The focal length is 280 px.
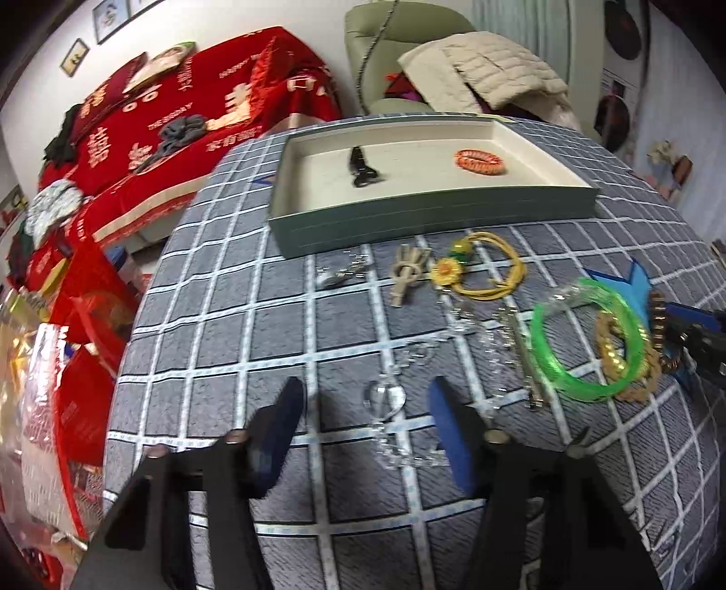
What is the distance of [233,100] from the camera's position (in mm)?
1029

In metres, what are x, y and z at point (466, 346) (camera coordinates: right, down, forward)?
(0.053, 0.019, 0.140)

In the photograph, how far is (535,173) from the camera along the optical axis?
25.8 cm

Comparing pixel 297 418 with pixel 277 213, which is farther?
pixel 277 213

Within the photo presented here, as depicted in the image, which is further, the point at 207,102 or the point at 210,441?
the point at 207,102

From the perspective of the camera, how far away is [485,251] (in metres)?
0.181

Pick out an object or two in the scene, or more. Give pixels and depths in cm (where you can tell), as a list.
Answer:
- checked cloth (218, 341): 15.6 cm
- clear crystal chain (386, 400)

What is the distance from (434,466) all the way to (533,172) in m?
0.324

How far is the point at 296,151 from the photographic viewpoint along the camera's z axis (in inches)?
12.12

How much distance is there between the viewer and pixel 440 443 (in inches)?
4.38

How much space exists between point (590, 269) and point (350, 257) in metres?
0.184

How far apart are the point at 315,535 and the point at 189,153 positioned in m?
1.238

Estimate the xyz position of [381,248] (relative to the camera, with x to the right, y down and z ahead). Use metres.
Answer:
(0.010, -0.043, 0.191)

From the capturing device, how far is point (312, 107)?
743 millimetres

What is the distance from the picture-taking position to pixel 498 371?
0.128 m

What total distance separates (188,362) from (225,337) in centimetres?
3.1

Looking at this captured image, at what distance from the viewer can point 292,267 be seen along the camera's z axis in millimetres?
189

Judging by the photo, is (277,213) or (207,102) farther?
(207,102)
